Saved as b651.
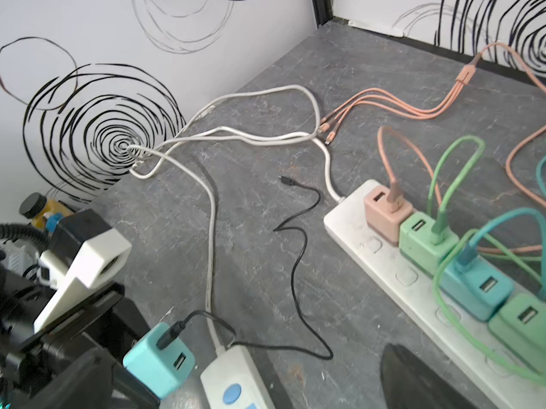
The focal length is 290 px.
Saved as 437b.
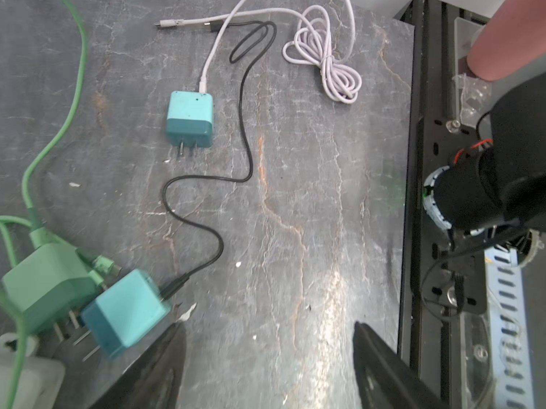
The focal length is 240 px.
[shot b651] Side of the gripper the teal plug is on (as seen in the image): left
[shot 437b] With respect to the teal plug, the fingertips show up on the right side of the frame.
